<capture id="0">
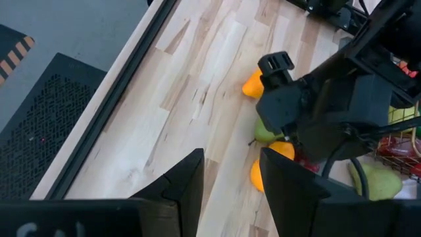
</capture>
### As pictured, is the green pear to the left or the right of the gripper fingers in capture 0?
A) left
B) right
B

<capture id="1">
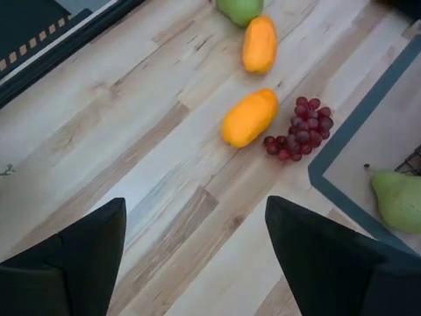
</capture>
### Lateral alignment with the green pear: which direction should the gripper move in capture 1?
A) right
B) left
A

